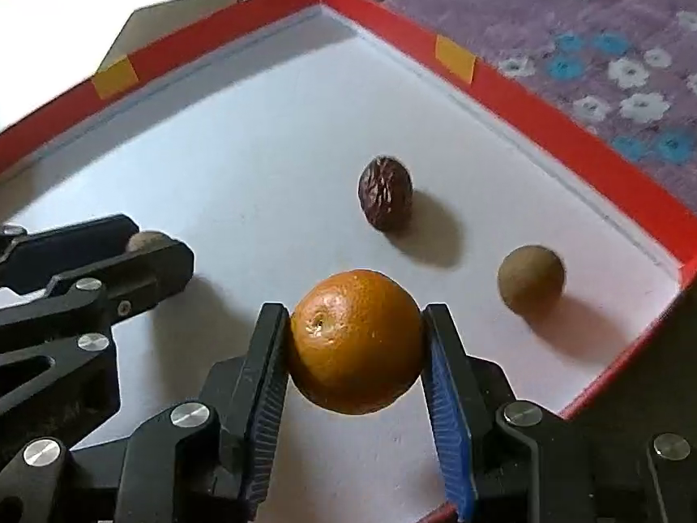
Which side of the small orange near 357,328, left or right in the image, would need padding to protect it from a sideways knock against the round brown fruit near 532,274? right
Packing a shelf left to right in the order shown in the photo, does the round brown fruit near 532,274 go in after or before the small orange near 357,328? after
